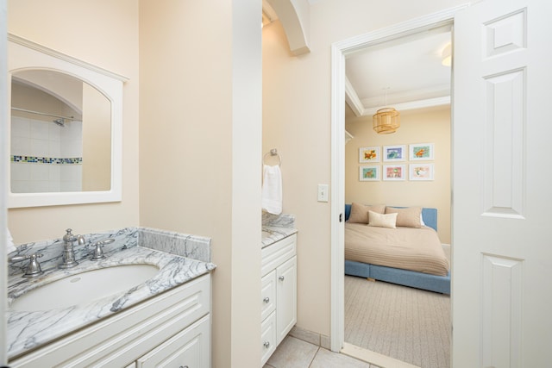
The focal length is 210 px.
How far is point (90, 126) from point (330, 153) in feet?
4.79

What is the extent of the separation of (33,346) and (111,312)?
0.49 ft

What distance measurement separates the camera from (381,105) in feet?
13.5

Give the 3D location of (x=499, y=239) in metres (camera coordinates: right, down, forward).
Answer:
(1.13, 0.28, 1.06)

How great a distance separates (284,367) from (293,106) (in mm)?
1914

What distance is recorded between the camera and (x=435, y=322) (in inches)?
75.7

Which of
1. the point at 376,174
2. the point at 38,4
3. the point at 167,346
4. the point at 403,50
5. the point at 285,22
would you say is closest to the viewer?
the point at 167,346

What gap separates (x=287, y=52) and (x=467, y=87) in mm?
1266

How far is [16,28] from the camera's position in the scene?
849mm

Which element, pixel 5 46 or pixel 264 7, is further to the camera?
pixel 264 7

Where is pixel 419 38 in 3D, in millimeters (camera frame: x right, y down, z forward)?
(943, -957, 1382)

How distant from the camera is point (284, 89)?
179cm

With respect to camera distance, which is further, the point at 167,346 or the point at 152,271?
the point at 152,271

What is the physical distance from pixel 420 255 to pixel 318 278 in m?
1.61

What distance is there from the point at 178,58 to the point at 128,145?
570 millimetres

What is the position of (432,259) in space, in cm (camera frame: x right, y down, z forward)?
(180, 87, 242)

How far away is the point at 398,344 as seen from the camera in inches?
64.8

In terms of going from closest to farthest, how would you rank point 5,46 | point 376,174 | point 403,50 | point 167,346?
point 5,46 → point 167,346 → point 403,50 → point 376,174

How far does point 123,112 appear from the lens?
3.94 feet

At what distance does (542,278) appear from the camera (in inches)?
38.4

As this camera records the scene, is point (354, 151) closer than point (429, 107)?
No

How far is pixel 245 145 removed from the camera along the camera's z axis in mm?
982

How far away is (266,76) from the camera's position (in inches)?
73.6
